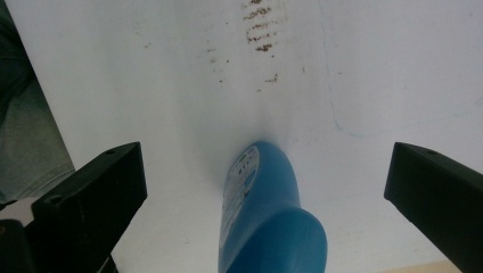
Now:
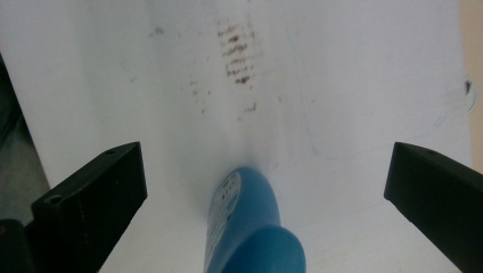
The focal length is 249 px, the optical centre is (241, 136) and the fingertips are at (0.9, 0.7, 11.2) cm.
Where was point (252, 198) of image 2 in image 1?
[271, 176]
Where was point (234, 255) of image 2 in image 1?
[252, 237]
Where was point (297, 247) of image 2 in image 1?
[319, 232]
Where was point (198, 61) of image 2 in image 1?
[217, 26]
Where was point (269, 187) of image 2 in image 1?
[288, 164]
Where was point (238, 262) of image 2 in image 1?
[256, 244]
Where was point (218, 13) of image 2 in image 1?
out of view
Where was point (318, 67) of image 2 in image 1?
[349, 35]
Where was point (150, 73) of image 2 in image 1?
[165, 38]
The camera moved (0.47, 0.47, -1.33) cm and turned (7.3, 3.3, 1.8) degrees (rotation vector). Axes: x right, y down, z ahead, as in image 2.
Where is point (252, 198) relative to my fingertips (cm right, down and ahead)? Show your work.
Match in image 1: (271, 176)
Lens distortion: small
Without the rotation = (271, 176) rotated by (-7.3, -3.3, -1.8) degrees = (259, 208)
Parallax in y = 208 - 198 = 10 px
Pixels from centre = 208 - 136 = 72 px
Depth = (focal length * move down - pixels from centre * move ahead) / parallax = (249 * 0.47 - 72 * (-1.33)) / 10 = (117.03 - (-95.76)) / 10 = 212.79 / 10 = 21.3 cm
Right of the camera = (x - centre x) * depth / focal length = (252 - 241) * 21.3 / 249 = 0.9 cm
Down from the camera = (y - centre y) * depth / focal length = (198 - 136) * 21.3 / 249 = 5.3 cm
From the fingertips = (right, down, depth) - fingertips = (0.9, 5.3, 21.3) - (0.9, 0.7, 11.2) = (0.0, 4.6, 10.1) cm
Would closing now pinch that exact spot? no
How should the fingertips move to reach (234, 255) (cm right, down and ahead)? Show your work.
Match in image 1: (252, 237)
Lens distortion: small
Without the rotation = (252, 237) rotated by (-7.3, -3.3, -1.8) degrees = (242, 276)
Parallax in y = 276 - 255 = 21 px
Pixels from centre = 276 - 136 = 140 px
Depth = (focal length * move down - pixels from centre * move ahead) / parallax = (249 * 0.47 - 140 * (-1.33)) / 21 = (117.03 - (-186.2)) / 21 = 303.23 / 21 = 14.4 cm
Right of the camera = (x - centre x) * depth / focal length = (234 - 241) * 14.4 / 249 = -0.4 cm
Down from the camera = (y - centre y) * depth / focal length = (255 - 136) * 14.4 / 249 = 6.9 cm
From the fingertips = (right, down, depth) - fingertips = (-0.4, 6.9, 14.4) - (0.9, 0.7, 11.2) = (-1.3, 6.2, 3.2) cm
Would closing now pinch that exact spot? no
